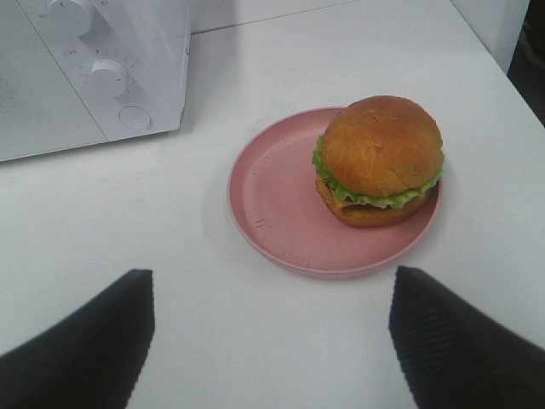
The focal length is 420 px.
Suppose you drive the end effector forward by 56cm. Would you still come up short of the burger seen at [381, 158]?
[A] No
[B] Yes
A
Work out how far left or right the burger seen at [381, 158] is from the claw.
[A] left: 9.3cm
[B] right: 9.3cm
B
